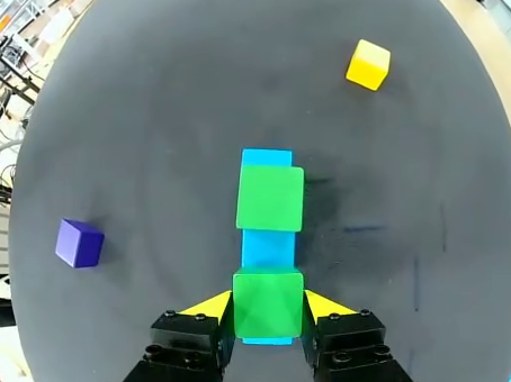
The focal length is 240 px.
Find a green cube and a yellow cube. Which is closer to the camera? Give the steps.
Green cube: at (270, 201), depth ≈ 10.5 cm
Yellow cube: at (367, 70), depth ≈ 16.4 cm
Comparison: 10.5 < 16.4
Closer: green cube
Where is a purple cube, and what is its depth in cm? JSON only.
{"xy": [80, 240], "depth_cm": 13.1}
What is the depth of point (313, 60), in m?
0.187
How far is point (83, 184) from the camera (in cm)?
16.6
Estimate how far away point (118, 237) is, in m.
0.160
